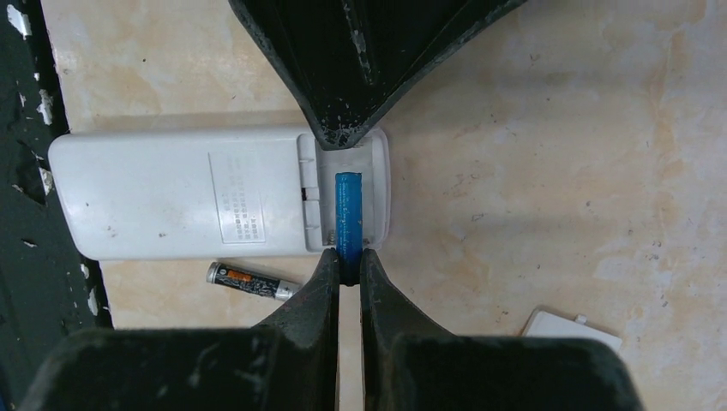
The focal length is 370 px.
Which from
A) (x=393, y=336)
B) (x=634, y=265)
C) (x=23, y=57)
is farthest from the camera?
(x=634, y=265)

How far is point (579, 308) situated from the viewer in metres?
0.182

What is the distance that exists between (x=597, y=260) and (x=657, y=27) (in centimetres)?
10.0

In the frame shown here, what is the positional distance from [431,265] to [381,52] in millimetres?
106

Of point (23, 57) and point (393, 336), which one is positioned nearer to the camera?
point (393, 336)

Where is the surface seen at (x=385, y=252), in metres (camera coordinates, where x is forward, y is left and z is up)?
(0.173, -0.010, -0.021)

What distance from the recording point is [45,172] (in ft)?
0.524

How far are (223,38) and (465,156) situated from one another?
0.109m

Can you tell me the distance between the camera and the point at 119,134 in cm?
14.1

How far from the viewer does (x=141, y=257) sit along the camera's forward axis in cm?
15.5

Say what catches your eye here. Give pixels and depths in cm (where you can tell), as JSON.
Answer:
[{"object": "dark battery", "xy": [253, 281], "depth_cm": 16.9}, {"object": "loose white cover", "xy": [570, 330]}, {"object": "white remote control", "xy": [171, 205], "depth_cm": 14.7}, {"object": "blue battery", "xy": [347, 210], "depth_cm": 13.9}]

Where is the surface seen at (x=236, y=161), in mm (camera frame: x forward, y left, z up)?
(142, 49, 18)

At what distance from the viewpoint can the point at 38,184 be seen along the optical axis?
162mm

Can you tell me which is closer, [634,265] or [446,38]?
[446,38]

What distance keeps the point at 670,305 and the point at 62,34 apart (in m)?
0.297

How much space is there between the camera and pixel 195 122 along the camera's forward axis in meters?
0.154

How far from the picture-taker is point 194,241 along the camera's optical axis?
15.2 centimetres

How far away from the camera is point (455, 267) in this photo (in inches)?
6.89
